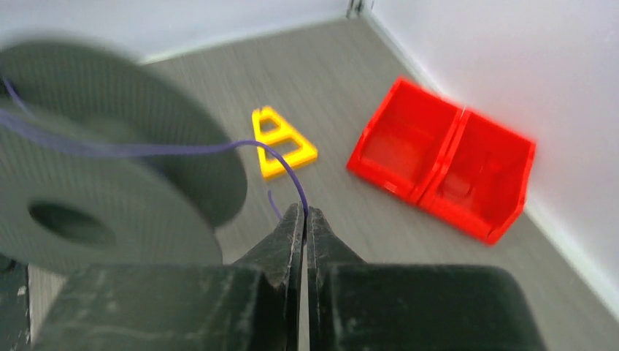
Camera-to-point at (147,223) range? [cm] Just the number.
18.6
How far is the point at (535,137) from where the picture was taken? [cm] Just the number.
49.4
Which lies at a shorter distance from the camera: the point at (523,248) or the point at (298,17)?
point at (523,248)
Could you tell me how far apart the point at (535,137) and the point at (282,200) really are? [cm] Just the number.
41.0
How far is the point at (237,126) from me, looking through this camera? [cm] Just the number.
54.7
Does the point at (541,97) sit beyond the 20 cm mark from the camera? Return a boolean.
true
